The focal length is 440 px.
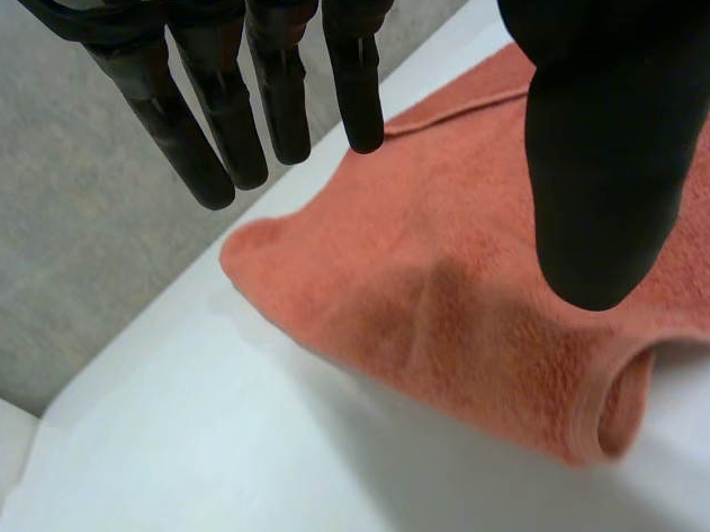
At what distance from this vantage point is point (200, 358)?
39.1cm

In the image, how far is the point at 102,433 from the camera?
1.339 feet

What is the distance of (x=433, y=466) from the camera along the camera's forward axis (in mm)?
188

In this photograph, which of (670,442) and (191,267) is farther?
(191,267)

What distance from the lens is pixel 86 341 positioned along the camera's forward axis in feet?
1.98

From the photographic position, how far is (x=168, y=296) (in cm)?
59.8

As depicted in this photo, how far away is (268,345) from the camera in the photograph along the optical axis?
0.33 metres

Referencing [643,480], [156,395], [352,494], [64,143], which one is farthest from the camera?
[64,143]

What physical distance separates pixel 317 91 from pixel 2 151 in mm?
400

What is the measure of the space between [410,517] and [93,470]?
31.4 centimetres

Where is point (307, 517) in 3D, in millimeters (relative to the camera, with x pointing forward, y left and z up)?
(207, 22, -120)

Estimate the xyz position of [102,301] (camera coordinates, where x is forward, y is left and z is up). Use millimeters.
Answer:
(600, 343, -49)

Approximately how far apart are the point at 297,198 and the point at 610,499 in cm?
45.8

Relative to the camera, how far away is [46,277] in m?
0.56

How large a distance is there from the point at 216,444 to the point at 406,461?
5.81 inches

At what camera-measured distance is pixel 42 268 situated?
55.6cm

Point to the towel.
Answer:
(469, 321)

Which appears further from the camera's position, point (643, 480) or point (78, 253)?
point (78, 253)
